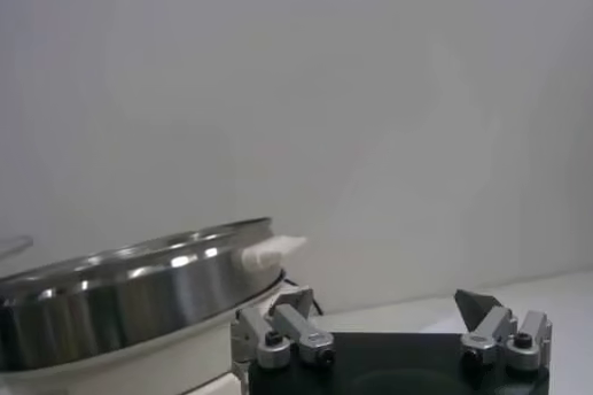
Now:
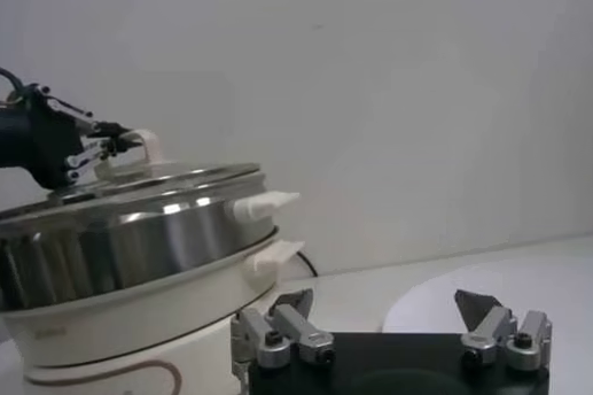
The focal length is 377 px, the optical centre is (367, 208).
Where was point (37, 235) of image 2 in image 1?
[43, 294]
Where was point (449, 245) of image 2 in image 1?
[453, 281]
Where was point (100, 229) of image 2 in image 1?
[108, 285]
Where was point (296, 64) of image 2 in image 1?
[299, 107]
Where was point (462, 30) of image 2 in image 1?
[461, 72]
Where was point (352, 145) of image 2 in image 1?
[355, 183]
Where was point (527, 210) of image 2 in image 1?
[530, 245]
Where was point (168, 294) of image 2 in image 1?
[174, 349]
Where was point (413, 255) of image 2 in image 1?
[417, 292]
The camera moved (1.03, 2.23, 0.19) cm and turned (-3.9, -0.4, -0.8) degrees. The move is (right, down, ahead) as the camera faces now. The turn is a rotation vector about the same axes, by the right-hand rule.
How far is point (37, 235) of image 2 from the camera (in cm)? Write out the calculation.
Match in image 1: (43, 294)
Lens distortion: small
Without the rotation = (43, 294) rotated by (3.9, 0.4, 0.8) degrees = (51, 263)
Shift in y = 263 − 235 = 28 px
Pixels from centre = 263 − 208 = 55 px
Depth = (focal length × move down − pixels from centre × move ahead) / shift = (377 × 2.23 − 55 × 0.19) / 28 = (840.71 − 10.45) / 28 = 830.26 / 28 = 29.7 cm
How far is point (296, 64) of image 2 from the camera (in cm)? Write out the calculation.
Match in image 1: (299, 107)
Lens distortion: small
Without the rotation = (299, 107) rotated by (3.9, 0.4, 0.8) degrees = (302, 78)
Shift in y = 78 − 64 = 14 px
Pixels from centre = 78 − 208 = -130 px
Depth = (focal length × move down − pixels from centre × move ahead) / shift = (377 × 2.23 − (-130) × 0.19) / 14 = (840.71 − (-24.7)) / 14 = 865.41 / 14 = 61.8 cm
